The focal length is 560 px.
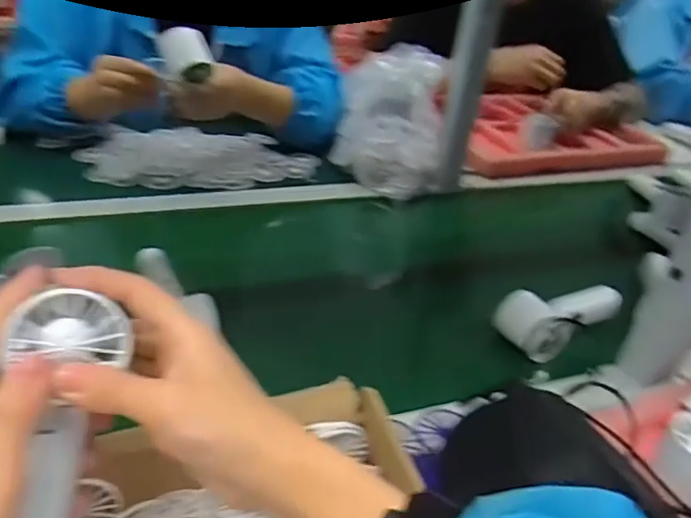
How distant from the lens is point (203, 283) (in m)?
1.05

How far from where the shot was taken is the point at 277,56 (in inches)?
37.90

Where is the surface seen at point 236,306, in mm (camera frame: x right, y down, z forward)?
(-208, 91, 1075)

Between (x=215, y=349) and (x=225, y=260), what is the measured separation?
77.6 centimetres

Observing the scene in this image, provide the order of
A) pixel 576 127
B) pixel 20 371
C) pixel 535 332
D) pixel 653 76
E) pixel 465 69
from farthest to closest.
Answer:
pixel 653 76
pixel 576 127
pixel 465 69
pixel 535 332
pixel 20 371

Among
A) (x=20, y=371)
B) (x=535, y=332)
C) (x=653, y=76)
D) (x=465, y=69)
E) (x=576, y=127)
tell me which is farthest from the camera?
(x=653, y=76)

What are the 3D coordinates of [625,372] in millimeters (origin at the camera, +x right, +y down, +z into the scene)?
(277, 112, 559)

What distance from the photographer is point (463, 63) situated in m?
0.79

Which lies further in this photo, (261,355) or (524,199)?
(524,199)

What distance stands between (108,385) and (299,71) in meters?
0.74

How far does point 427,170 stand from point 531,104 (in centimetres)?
40.1

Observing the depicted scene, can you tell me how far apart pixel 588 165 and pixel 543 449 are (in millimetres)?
681

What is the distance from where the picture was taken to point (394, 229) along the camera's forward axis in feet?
3.24

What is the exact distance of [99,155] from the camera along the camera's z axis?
0.85 metres

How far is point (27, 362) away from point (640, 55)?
1.45m

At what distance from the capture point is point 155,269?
1.957 feet

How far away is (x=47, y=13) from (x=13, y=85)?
5.06 inches

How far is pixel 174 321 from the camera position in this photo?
285mm

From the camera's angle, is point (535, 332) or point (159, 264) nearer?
point (535, 332)

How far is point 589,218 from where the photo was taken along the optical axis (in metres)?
1.17

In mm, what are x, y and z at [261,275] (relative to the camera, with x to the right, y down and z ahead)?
(-158, 32, 1064)

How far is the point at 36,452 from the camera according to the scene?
0.27m

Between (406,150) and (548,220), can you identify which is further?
(548,220)
